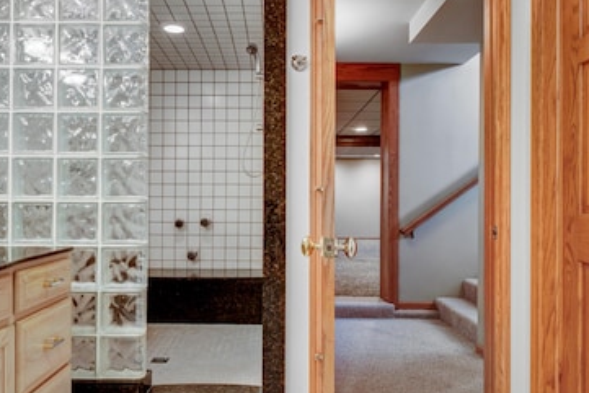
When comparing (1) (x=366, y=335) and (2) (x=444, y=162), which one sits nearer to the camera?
(1) (x=366, y=335)

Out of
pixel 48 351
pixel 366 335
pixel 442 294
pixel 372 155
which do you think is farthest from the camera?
pixel 372 155

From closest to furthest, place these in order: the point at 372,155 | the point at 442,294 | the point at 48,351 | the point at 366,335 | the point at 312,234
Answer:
the point at 48,351 < the point at 312,234 < the point at 366,335 < the point at 442,294 < the point at 372,155

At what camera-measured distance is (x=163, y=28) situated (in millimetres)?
3412

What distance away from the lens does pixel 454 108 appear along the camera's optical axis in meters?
4.68

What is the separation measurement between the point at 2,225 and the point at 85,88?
653mm

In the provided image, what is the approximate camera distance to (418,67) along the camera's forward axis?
15.3ft

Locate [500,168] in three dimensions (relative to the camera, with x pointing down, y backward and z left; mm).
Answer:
(-107, -2182, -808)

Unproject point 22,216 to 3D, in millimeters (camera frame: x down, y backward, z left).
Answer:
(80, -2130, 1114)

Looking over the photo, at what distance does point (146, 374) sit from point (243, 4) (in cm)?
203

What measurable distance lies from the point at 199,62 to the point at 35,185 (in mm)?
2339

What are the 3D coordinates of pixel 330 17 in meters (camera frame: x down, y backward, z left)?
(-0.43, -1.30, -0.08)

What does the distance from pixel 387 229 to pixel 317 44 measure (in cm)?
268

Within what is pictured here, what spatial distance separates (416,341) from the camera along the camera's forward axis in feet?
12.0

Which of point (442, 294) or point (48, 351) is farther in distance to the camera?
point (442, 294)

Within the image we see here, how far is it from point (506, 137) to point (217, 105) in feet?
9.09

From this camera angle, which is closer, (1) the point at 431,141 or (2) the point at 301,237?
(2) the point at 301,237

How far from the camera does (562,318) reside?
204 cm

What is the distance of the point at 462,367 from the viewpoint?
10.2 feet

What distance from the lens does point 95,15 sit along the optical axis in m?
2.15

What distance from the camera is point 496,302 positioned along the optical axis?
7.14 feet

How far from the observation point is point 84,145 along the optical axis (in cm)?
214

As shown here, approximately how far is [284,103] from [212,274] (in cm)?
223
